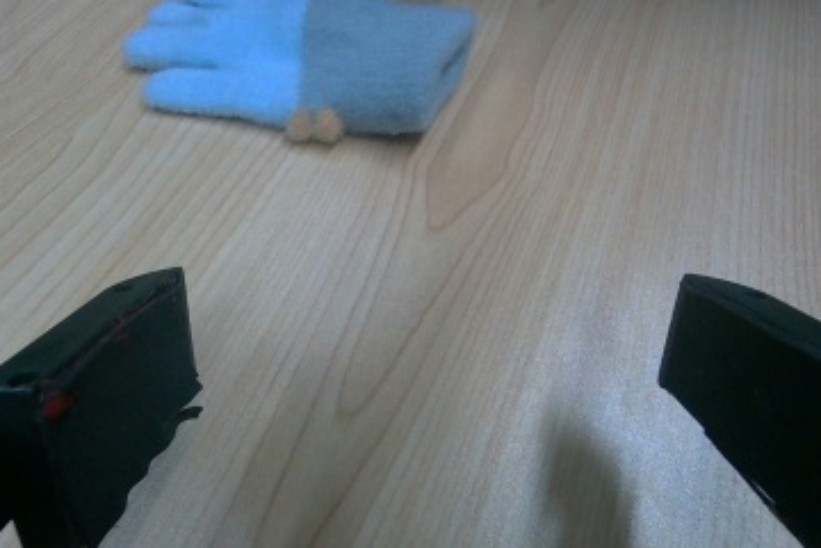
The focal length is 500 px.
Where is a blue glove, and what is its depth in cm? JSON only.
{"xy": [318, 67], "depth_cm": 16.6}
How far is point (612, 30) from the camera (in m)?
0.194
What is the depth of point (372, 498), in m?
0.105
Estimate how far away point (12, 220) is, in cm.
15.1
